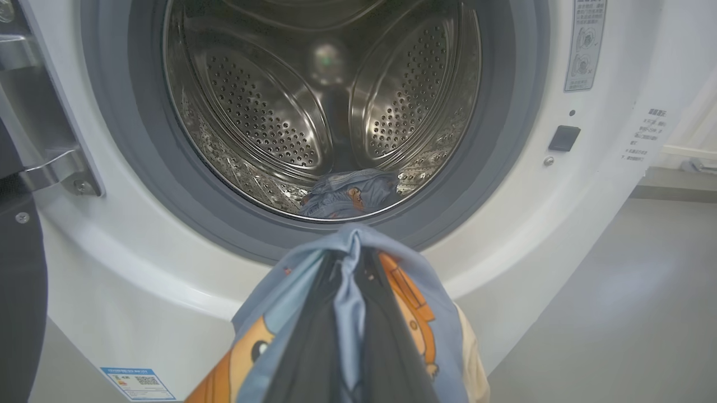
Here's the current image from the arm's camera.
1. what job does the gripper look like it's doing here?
it seems to be moving laundry into or out of a front-loading washing machine.
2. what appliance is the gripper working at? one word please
washer
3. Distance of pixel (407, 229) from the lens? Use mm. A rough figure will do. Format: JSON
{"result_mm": 296}
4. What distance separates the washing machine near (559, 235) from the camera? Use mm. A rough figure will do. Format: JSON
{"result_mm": 284}
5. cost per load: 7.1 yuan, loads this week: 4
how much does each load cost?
each load costs 7.1 yuan.
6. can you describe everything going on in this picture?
a dark gripper is holding a light blue cloth with orange cartoon prints in front of an open white front-loading washer. inside the shiny metal drum there's another bluish-grey piece of fabric lying at the bottom. the door is swung open to the left, and a plain grey floor shows on the right.
